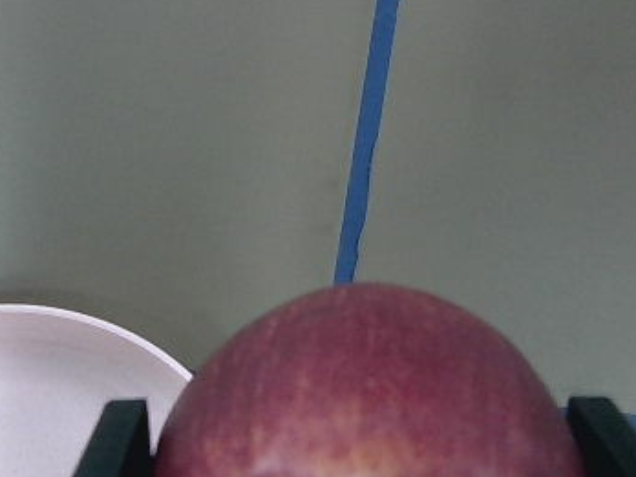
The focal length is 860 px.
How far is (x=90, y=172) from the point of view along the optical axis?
34.8cm

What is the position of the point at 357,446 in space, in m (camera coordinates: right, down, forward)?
(0.005, 0.029, 0.118)

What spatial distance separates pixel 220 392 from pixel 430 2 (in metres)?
0.28

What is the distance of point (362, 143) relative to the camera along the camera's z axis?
36.9 centimetres

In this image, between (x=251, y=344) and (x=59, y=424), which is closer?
(x=251, y=344)

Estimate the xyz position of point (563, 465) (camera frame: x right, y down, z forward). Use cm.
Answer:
(3.7, 3.4, 12.9)

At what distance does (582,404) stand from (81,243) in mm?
251

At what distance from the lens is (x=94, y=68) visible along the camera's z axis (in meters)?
0.34

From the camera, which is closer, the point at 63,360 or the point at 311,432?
the point at 311,432

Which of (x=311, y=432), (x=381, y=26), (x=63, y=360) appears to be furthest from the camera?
(x=381, y=26)

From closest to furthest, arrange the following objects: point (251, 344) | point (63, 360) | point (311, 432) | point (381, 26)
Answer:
point (311, 432), point (251, 344), point (63, 360), point (381, 26)

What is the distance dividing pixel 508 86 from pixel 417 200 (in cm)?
6.5

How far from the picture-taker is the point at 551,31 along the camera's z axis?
1.251 feet

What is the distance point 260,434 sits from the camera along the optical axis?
4.78 inches

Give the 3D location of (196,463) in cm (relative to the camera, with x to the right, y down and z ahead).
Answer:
(-1.8, 3.3, 12.5)

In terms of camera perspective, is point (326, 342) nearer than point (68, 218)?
Yes

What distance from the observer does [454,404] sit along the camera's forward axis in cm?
12.4

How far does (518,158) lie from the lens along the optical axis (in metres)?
0.38

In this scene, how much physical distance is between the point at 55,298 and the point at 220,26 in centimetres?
13.1

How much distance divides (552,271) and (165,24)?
0.20 meters

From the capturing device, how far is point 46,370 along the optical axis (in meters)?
0.34

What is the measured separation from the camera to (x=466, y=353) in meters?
0.14

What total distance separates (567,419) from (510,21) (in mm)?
268
